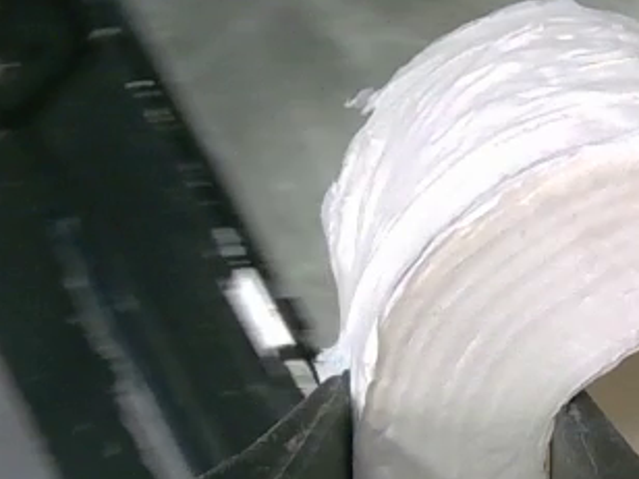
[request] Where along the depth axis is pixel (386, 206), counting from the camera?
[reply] about 5.8 in
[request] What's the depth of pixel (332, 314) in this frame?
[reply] about 11.9 in
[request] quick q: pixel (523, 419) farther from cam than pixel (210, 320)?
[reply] no
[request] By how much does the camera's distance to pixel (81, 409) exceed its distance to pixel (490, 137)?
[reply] about 8.7 in
